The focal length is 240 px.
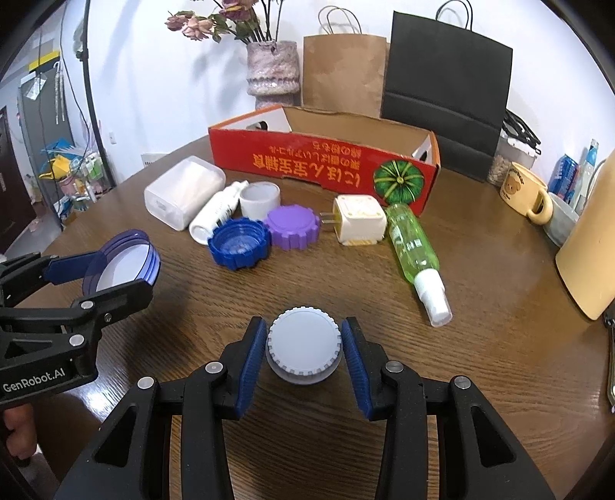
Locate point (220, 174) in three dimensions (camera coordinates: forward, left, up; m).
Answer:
(0.252, 0.099, 0.101)

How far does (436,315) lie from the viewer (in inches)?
5.63

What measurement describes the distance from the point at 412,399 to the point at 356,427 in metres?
0.078

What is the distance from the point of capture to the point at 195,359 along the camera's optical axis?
13.8 cm

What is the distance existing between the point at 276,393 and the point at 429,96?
51.3 cm

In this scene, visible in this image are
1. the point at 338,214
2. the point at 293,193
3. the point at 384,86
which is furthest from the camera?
the point at 384,86

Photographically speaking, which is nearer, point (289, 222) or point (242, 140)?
point (289, 222)

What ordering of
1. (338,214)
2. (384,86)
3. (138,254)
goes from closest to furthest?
1. (138,254)
2. (338,214)
3. (384,86)

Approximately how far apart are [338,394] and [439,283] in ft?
0.351

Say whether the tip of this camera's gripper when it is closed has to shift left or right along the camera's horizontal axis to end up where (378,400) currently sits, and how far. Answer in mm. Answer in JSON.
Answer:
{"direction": "right", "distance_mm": 22}

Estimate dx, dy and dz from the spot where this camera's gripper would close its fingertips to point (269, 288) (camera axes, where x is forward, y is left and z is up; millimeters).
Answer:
(53, 28, 15)

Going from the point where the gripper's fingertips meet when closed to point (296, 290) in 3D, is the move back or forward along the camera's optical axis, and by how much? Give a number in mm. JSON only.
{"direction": "forward", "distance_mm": 53}

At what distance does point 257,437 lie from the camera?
106 mm

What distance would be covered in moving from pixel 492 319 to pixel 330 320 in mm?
164

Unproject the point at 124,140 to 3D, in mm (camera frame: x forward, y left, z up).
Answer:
(933, 1037, 696)

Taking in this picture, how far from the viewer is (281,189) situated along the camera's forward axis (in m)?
0.294

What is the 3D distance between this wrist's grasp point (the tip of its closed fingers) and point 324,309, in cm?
4.3

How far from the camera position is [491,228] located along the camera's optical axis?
0.839ft

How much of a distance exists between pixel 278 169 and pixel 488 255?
29.1 centimetres

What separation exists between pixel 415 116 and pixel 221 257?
1.447 feet

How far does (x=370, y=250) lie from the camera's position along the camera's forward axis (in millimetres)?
215

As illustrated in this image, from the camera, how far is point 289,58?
15.46 inches

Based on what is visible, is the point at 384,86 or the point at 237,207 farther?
the point at 384,86

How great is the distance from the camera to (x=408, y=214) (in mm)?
206

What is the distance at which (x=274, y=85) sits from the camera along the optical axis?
0.430 meters

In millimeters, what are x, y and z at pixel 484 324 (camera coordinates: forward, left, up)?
(154, -156, -55)

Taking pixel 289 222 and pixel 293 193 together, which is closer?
pixel 289 222
